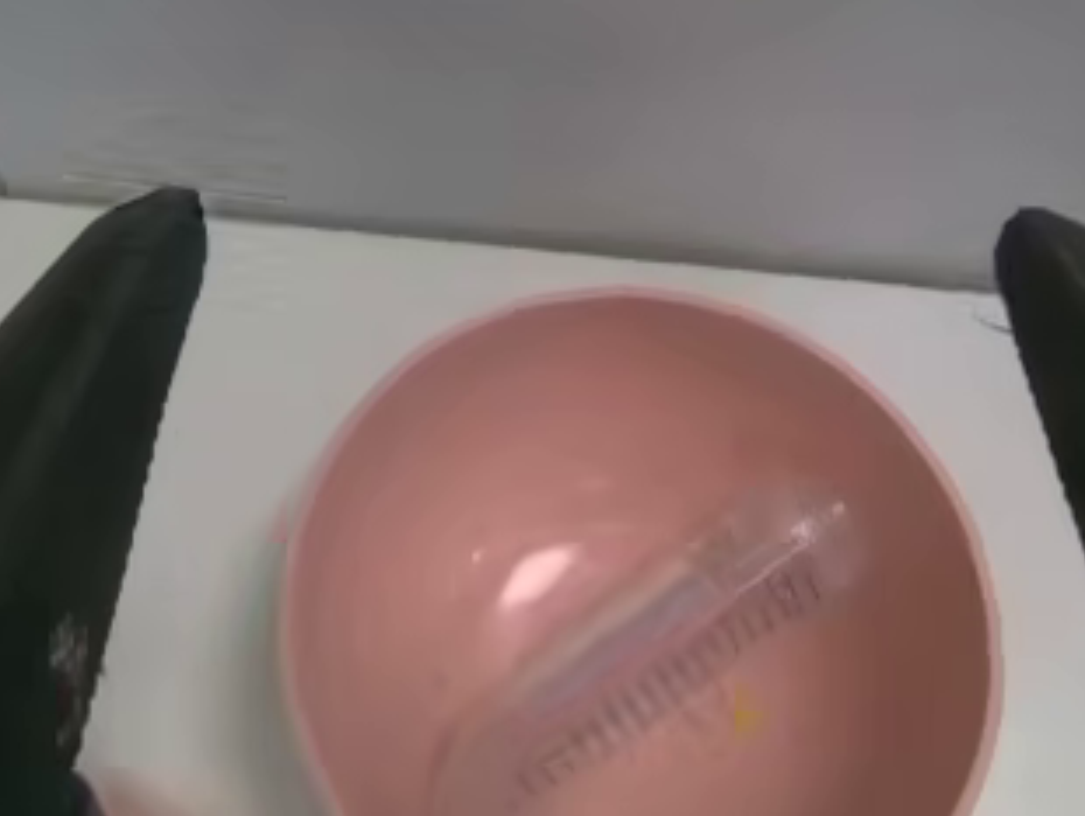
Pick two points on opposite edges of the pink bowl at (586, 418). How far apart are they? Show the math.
True size ≈ 14.9 cm
Opposite edges: (286, 579), (989, 600)
Apparent size = √((989 − 286)² + (600 − 579)²) = 703 px
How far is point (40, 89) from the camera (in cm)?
33.6
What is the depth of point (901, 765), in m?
0.243
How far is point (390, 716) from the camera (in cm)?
26.8
